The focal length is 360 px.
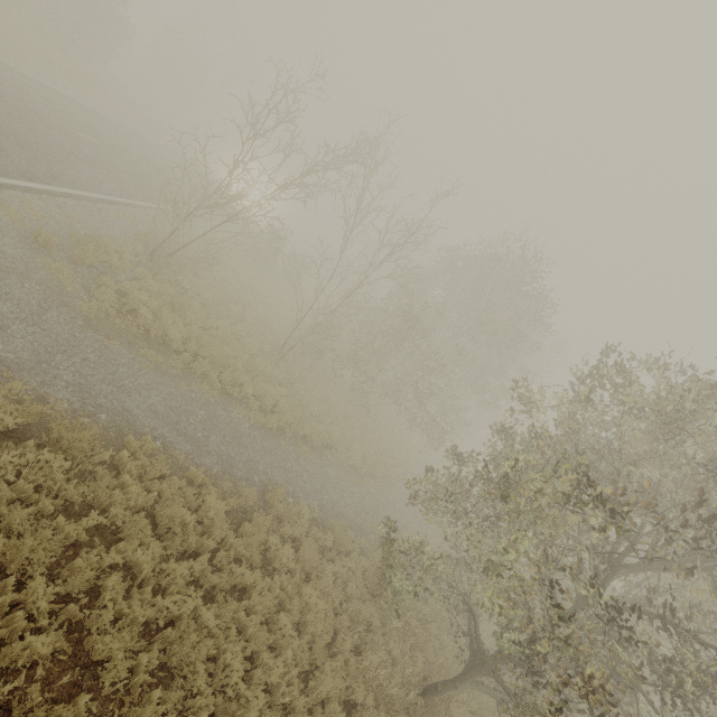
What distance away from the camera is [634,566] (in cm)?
818

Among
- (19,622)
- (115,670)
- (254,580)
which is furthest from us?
(254,580)

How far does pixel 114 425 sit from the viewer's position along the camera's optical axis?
8.13 metres

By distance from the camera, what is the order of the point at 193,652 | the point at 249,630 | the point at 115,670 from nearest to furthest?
the point at 115,670, the point at 193,652, the point at 249,630

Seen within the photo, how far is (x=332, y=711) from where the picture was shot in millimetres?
7523

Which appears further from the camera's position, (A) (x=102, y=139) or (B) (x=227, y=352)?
(A) (x=102, y=139)

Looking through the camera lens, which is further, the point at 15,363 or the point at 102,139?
the point at 102,139

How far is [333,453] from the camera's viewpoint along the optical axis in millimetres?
16297

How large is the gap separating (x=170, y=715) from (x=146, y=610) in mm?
1488

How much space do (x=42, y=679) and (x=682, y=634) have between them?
32.0 ft

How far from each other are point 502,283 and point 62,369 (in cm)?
2030

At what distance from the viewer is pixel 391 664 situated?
33.2 ft

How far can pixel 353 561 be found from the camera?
11.5m

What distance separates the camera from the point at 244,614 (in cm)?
762

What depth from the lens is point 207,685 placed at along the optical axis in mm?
6195

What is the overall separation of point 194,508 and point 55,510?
8.89 feet

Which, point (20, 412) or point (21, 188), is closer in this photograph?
point (20, 412)

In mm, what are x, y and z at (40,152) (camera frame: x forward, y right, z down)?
(12406, -10991, -7114)

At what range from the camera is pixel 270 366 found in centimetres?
1545

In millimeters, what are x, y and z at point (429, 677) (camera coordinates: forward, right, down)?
(10977, 2178, 9759)

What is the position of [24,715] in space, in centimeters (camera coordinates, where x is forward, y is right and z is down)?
(415, -387, 413)

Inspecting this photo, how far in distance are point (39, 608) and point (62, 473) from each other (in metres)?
2.43
